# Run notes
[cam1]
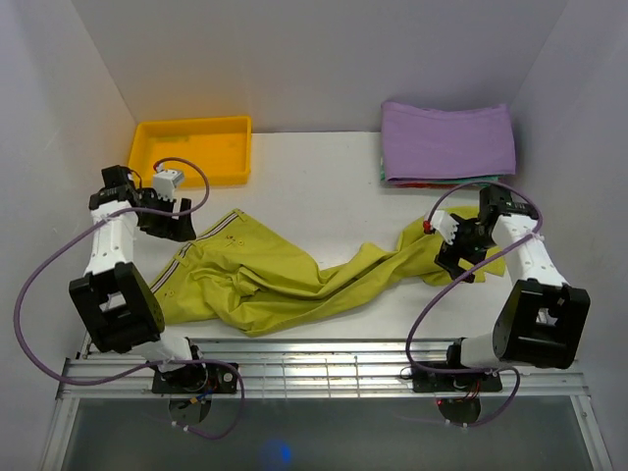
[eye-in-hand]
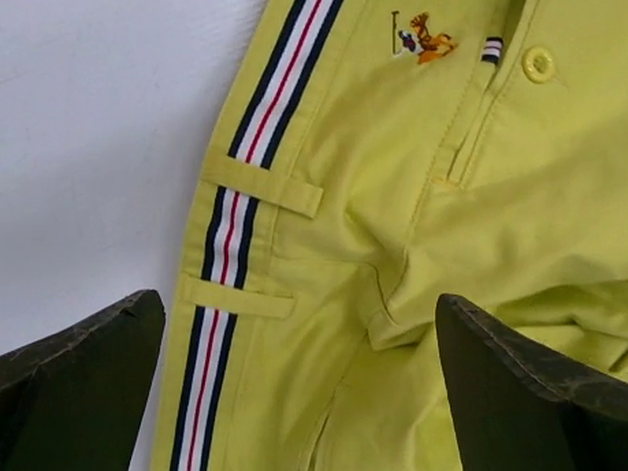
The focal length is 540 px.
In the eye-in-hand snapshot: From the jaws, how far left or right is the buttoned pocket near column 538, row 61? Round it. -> 0.10 m to the right.
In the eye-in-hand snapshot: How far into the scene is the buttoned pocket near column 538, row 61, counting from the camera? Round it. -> Roughly 0.24 m.
